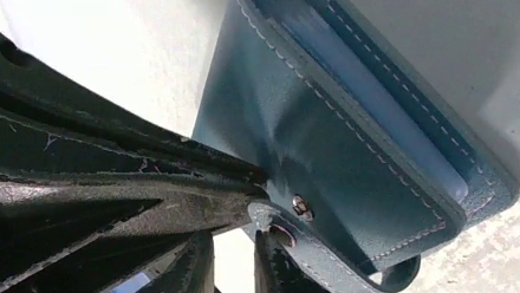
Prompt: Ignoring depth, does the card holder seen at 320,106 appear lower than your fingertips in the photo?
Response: no

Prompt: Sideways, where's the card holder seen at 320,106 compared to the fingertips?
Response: 0.019m to the right

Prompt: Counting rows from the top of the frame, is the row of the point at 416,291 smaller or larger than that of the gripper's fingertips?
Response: larger

